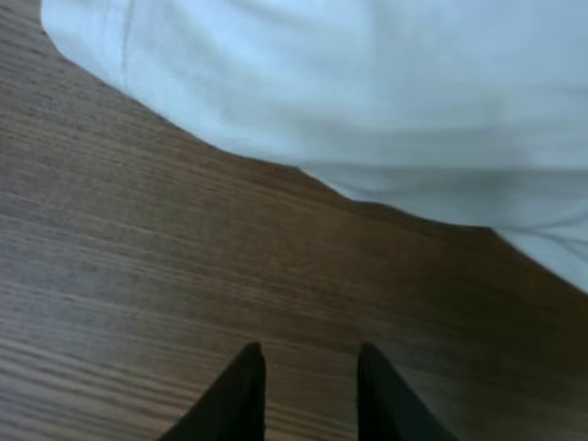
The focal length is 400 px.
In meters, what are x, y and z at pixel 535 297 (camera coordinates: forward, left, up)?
(0.191, -0.121, -0.038)

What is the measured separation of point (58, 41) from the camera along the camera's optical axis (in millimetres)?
142

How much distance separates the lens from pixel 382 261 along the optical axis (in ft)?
0.586

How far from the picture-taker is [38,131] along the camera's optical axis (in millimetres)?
154

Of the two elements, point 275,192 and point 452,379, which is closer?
point 275,192

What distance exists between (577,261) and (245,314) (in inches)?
6.26

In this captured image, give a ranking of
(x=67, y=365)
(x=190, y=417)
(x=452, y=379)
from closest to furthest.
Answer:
1. (x=190, y=417)
2. (x=67, y=365)
3. (x=452, y=379)

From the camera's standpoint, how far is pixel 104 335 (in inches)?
6.93

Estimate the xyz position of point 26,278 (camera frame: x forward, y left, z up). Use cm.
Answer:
(16.7, 10.9, -2.4)

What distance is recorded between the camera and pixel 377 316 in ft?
0.608

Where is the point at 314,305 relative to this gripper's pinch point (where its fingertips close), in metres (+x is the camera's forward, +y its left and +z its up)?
(0.086, -0.005, -0.005)

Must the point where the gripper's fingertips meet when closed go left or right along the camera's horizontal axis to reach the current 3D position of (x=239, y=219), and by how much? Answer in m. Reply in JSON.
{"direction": "left", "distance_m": 0.027}

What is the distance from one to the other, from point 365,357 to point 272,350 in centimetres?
11.1

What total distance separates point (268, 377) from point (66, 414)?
0.304 ft

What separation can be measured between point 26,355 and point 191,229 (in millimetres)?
91

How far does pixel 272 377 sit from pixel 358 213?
0.088 metres

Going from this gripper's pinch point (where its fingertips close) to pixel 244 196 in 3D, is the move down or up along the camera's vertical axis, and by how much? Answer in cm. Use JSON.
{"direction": "up", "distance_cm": 4.4}

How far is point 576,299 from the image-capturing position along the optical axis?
0.194 m

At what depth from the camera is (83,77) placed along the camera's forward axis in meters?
0.150

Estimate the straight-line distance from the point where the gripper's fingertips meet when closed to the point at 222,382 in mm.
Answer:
28

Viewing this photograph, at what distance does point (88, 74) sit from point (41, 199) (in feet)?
0.171

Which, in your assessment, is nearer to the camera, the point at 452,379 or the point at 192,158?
the point at 192,158

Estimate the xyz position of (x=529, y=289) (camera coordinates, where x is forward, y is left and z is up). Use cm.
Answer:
(19.0, -11.7, -3.4)

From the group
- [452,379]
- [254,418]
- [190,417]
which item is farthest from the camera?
[452,379]

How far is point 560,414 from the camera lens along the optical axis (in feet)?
0.695

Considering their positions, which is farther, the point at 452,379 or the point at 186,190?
the point at 452,379

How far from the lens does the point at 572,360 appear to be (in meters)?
0.203
